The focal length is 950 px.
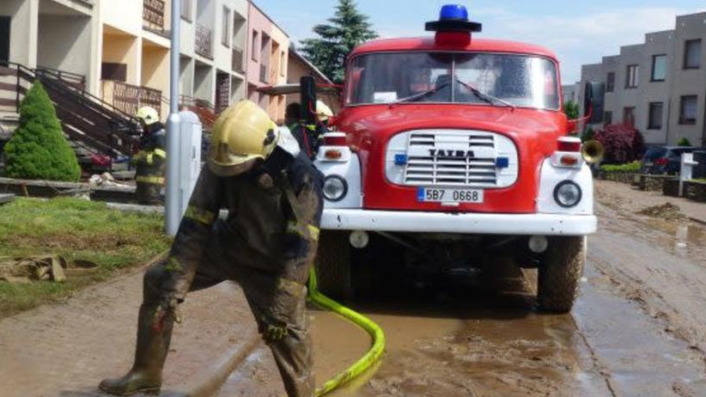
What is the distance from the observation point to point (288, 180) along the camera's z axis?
15.0ft

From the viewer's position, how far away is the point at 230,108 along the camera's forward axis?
4.61m

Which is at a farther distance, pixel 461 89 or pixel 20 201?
pixel 20 201

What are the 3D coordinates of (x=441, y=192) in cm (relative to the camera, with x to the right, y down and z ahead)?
(75, -5, 807)

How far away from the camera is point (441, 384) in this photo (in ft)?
20.0

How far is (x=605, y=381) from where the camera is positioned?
20.6 ft

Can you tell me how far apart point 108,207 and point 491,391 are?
9617 mm

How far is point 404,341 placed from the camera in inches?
290

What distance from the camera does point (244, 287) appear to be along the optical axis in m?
4.89

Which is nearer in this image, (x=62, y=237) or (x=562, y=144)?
(x=562, y=144)

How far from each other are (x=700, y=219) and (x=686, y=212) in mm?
2053

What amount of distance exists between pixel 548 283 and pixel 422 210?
54.1 inches

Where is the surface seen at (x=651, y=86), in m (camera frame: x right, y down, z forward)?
(17.07, -6.41, 54.30)

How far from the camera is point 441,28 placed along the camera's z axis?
31.5 ft

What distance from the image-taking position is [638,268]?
12.0m

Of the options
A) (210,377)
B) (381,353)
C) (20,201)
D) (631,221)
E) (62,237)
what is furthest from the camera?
(631,221)

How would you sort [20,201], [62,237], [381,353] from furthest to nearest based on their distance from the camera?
[20,201]
[62,237]
[381,353]

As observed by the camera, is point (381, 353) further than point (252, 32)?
No

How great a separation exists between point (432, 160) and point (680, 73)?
151ft

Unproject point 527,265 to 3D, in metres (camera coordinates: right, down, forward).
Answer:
(1.68, 0.64, 9.17)

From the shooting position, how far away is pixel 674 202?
87.7 feet

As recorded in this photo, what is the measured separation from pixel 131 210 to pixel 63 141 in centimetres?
386

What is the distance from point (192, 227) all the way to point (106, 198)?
38.7ft
